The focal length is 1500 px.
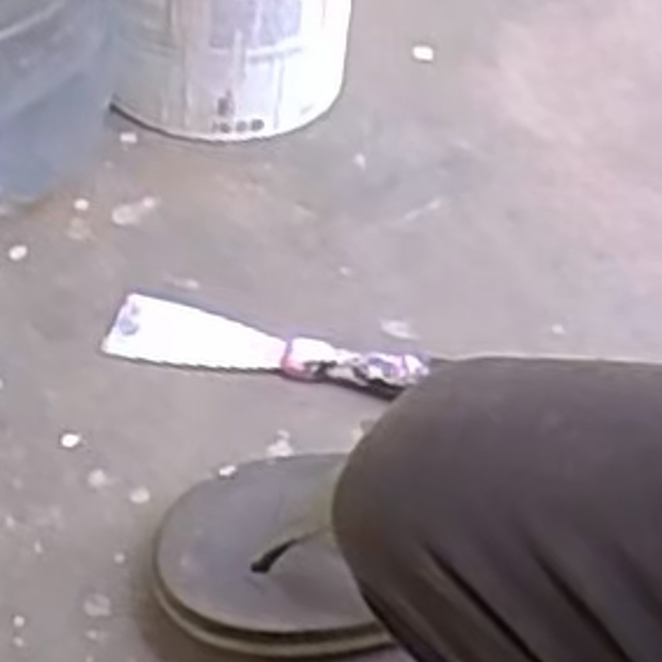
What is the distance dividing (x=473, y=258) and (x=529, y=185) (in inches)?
2.99

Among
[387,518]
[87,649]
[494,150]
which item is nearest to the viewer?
[387,518]

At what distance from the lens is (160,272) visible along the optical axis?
2.935 feet

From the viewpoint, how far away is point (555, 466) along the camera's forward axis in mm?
533

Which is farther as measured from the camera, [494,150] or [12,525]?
[494,150]

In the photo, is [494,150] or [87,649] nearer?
[87,649]

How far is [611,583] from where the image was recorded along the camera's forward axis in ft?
1.678

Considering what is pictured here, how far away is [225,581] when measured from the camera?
72.4cm

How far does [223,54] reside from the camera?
94.4 cm

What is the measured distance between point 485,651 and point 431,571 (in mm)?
34

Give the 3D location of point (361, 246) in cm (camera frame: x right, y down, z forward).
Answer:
(1.9, -5.2, 93.2)

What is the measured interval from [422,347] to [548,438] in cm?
32.5

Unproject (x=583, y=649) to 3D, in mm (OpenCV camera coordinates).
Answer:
(86, 108, 516)

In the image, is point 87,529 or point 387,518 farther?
point 87,529

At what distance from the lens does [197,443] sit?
807 millimetres

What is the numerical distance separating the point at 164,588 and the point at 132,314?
8.26 inches

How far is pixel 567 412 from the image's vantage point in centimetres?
54.9

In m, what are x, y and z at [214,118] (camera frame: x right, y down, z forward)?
(-0.077, -0.139, 0.976)

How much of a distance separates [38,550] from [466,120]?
43.5 centimetres

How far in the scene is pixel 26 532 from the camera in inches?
30.22

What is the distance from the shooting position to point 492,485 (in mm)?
540

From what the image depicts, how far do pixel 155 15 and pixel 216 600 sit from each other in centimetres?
39.5

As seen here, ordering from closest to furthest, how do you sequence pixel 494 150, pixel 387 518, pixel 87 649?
pixel 387 518 → pixel 87 649 → pixel 494 150
